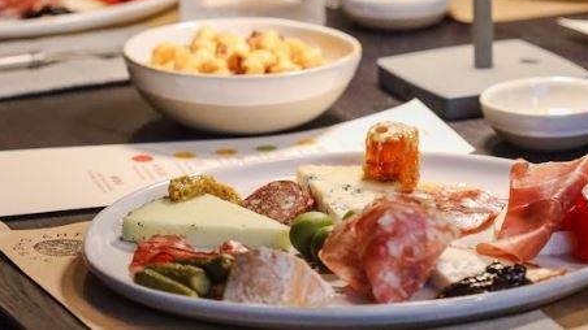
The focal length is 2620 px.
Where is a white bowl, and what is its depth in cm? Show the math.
Position in the image: (243, 91)
Edges: (132, 78), (353, 76)
Size in pixels = √((353 − 132)² + (78 − 76)²) = 221 px
Real size ≈ 12.9 cm
Depth = focal length × real size ÷ size in pixels = 2620 × 12.9 ÷ 221 = 152.9 cm
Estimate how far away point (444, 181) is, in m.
1.414
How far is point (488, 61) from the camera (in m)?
1.619
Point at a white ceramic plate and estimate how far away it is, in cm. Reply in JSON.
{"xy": [342, 309], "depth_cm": 125.5}
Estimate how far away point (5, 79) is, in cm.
164.0
